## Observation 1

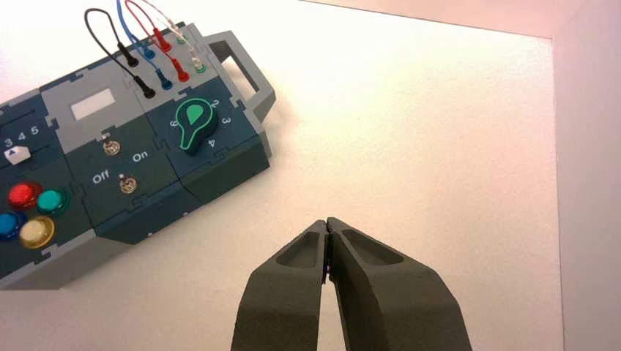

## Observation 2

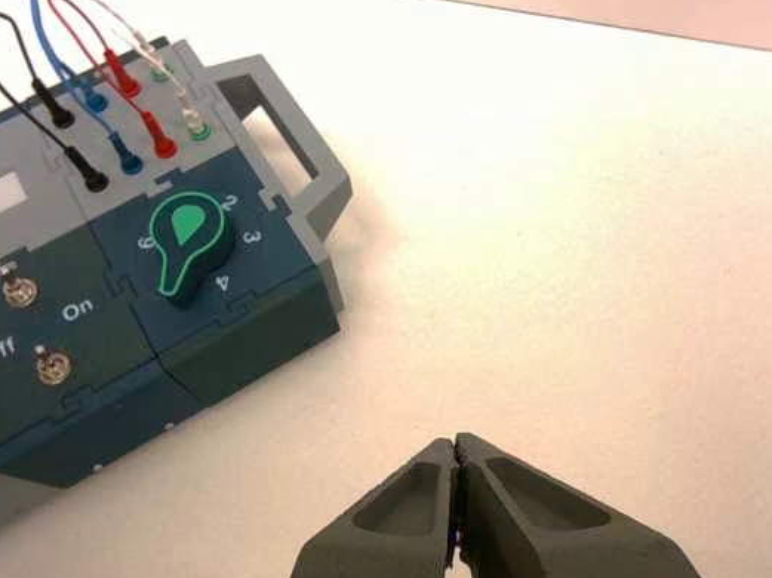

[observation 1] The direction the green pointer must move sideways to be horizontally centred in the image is right.
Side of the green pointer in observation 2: left.
